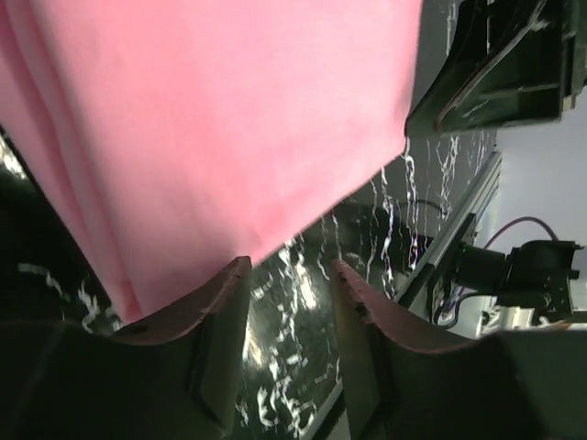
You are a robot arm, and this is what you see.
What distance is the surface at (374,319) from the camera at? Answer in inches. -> Roughly 3.4 inches.
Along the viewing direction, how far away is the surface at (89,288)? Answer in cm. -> Roughly 12.6 centimeters.
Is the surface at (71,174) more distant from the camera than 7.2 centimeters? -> Yes.
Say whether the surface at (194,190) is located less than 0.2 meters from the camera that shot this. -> Yes.
